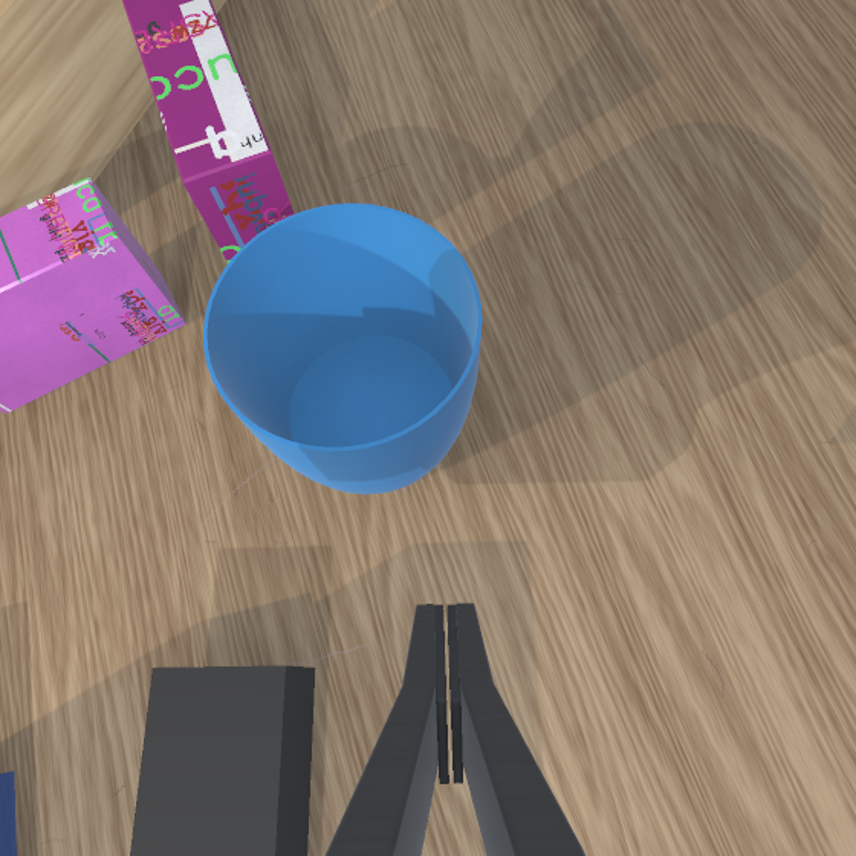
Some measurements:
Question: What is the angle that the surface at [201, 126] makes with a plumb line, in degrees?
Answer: 90

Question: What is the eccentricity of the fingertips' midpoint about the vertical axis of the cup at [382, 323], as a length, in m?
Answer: 0.088

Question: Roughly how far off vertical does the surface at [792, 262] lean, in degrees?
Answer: 90

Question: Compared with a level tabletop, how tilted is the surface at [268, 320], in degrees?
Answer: 86

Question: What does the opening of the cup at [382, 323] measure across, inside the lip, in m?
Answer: 0.074

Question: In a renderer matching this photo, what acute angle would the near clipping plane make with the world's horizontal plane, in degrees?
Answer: 20

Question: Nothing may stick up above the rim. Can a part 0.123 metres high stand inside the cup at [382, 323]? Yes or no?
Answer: No.

